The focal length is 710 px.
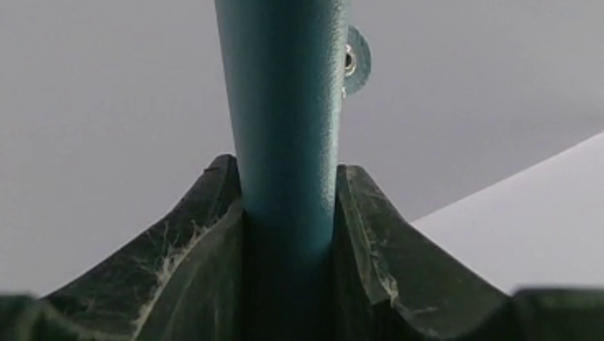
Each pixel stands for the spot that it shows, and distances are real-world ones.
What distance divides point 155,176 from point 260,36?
27.89 inches

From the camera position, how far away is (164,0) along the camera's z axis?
685 millimetres

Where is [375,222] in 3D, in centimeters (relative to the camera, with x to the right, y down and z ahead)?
(1.1, 0.7, 10.4)

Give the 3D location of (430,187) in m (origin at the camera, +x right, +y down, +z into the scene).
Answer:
(0.162, 0.020, 0.900)

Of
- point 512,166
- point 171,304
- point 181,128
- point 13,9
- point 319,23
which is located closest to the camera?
point 171,304

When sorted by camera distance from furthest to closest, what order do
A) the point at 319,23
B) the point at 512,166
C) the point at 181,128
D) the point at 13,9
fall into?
1. the point at 512,166
2. the point at 181,128
3. the point at 13,9
4. the point at 319,23

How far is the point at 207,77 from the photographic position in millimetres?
742

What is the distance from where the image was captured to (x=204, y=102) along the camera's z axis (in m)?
0.756

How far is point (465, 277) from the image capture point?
0.084 meters

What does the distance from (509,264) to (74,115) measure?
0.536 m

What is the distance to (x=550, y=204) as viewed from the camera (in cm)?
91.9

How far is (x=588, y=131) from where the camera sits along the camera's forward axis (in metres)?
0.928

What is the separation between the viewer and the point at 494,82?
0.841 m

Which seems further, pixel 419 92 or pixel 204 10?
pixel 419 92

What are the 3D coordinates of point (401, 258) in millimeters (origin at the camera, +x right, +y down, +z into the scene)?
(12, 11, 91)

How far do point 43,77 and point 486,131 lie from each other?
52.0 cm

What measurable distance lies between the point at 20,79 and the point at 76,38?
0.069 m

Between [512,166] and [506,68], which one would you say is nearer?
[506,68]

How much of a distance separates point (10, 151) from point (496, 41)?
547mm

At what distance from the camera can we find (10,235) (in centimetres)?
77.7

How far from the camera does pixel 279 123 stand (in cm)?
10.2

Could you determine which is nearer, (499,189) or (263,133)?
(263,133)

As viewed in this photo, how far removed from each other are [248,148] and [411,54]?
0.707m
